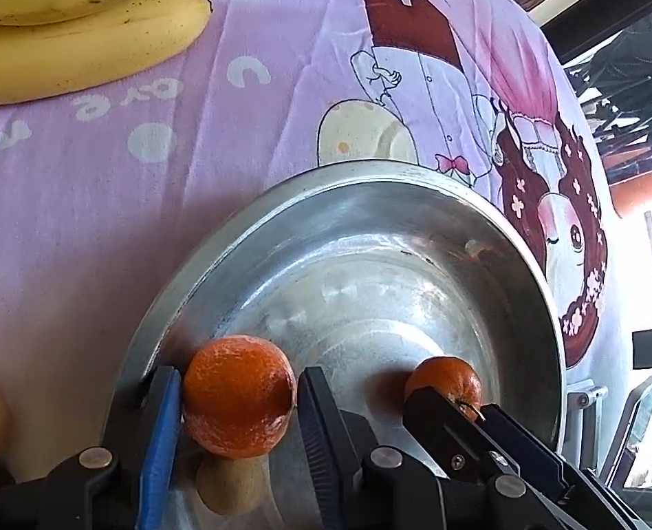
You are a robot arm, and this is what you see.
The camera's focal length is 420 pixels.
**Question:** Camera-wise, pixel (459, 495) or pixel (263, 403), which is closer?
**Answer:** pixel (459, 495)

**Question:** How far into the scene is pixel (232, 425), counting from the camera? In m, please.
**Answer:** 0.114 m

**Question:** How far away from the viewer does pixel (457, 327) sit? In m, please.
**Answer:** 0.213 m

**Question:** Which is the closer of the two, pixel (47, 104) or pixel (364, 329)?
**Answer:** pixel (47, 104)

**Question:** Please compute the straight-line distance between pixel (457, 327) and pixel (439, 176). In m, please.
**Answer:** 0.081 m

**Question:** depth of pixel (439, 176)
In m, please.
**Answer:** 0.177 m

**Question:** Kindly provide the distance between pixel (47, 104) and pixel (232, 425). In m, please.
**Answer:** 0.141 m

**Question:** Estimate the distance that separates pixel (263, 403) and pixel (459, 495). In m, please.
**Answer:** 0.062 m

